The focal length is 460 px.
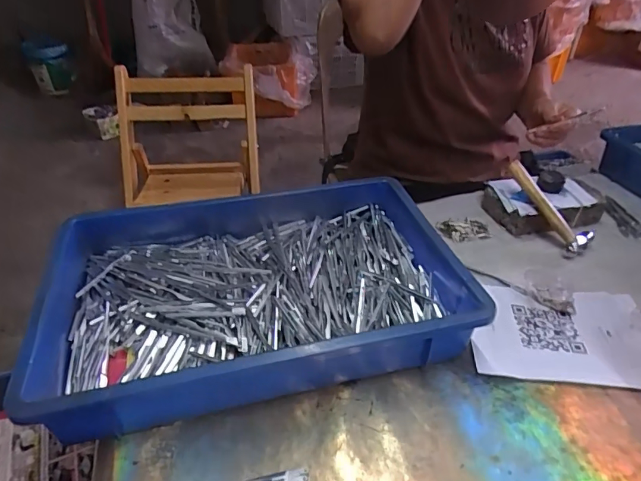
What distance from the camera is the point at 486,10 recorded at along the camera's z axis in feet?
3.080

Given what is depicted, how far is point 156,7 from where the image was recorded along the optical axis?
2.149m

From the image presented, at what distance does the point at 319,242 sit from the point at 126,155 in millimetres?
897

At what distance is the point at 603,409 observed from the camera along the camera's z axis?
0.433 meters

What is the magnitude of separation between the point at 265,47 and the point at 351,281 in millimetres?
2114

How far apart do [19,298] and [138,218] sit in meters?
0.953

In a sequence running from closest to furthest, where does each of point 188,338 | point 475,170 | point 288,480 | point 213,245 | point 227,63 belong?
1. point 288,480
2. point 188,338
3. point 213,245
4. point 475,170
5. point 227,63

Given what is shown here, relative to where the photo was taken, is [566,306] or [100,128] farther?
[100,128]

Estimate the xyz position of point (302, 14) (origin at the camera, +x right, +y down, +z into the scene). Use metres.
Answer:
(-0.082, -1.081, 2.237)

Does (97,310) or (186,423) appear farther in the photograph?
(97,310)

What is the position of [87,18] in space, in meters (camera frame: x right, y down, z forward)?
(-1.066, -1.017, 2.166)

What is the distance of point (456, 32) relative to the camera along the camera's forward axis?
788 mm

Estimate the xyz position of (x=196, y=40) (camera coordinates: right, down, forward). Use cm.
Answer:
(-60.4, -97.3, 228.7)

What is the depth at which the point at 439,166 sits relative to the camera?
83.8 cm

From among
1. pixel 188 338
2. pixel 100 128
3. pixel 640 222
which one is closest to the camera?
pixel 188 338

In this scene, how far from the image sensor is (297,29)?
2.320m

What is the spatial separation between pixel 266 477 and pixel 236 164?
1.044 meters

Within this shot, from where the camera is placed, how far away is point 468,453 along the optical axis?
1.291 ft

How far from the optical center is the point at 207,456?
1.317ft

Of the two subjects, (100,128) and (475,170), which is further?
(100,128)

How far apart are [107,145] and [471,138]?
1558 mm

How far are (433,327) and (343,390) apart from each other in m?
0.112

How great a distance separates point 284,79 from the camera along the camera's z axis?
2.037 m
